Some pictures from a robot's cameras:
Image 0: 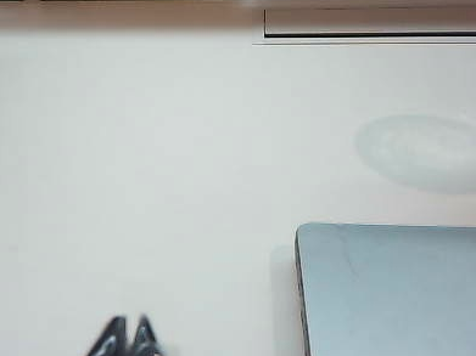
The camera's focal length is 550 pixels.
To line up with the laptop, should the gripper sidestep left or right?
right
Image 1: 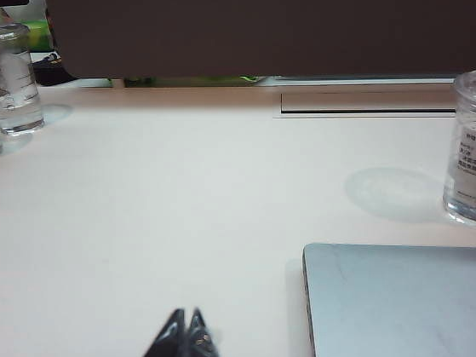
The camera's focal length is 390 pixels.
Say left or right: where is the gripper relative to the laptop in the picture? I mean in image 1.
left
